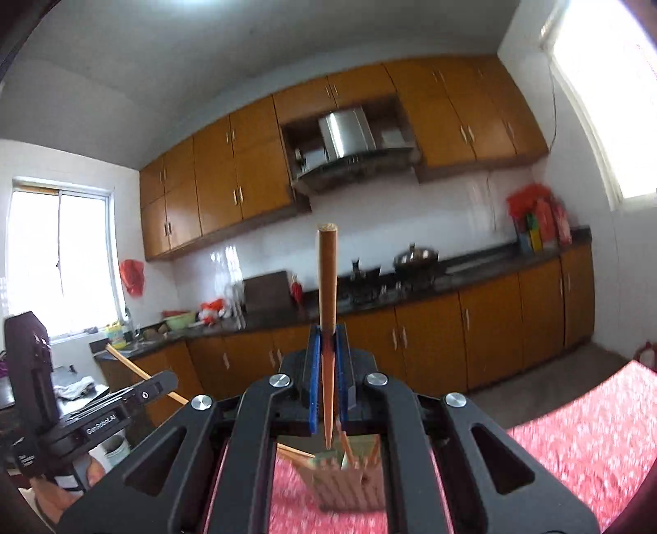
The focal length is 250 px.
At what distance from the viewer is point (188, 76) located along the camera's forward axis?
4.654 feet

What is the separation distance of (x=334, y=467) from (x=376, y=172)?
1775 millimetres

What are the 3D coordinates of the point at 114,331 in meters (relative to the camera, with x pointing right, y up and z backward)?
(-1.687, -0.512, -1.422)

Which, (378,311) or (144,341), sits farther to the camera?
(144,341)

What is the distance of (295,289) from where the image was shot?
6.411 ft

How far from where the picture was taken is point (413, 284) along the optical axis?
149.4 centimetres

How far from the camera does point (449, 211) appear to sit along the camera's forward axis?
1778mm

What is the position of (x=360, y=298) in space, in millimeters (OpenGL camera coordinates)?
(199, -191, -1544)

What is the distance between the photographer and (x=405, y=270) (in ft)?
5.067

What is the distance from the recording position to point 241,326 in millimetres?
1597

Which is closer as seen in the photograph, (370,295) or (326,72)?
(370,295)

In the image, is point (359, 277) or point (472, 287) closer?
point (472, 287)

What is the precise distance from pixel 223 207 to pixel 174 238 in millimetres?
586

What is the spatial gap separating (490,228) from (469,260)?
0.330 meters

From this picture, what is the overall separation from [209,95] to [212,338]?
213.1 cm

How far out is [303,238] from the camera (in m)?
2.030

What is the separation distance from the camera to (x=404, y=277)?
1590 mm
